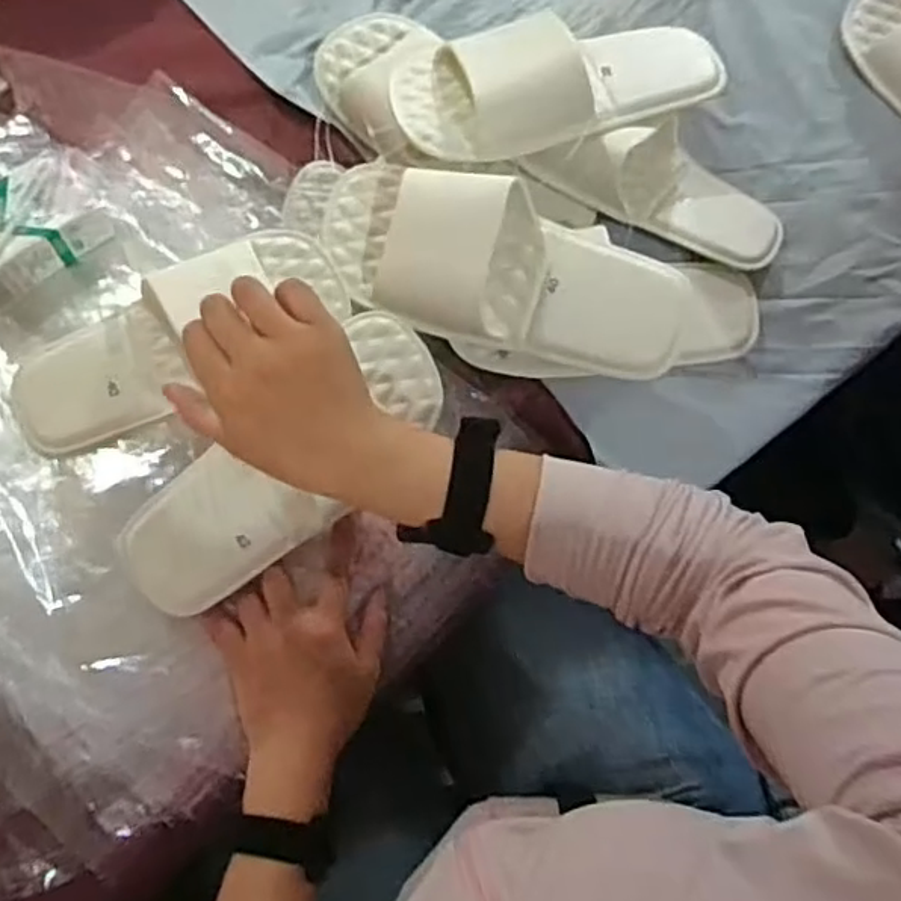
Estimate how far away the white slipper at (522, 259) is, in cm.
58.3
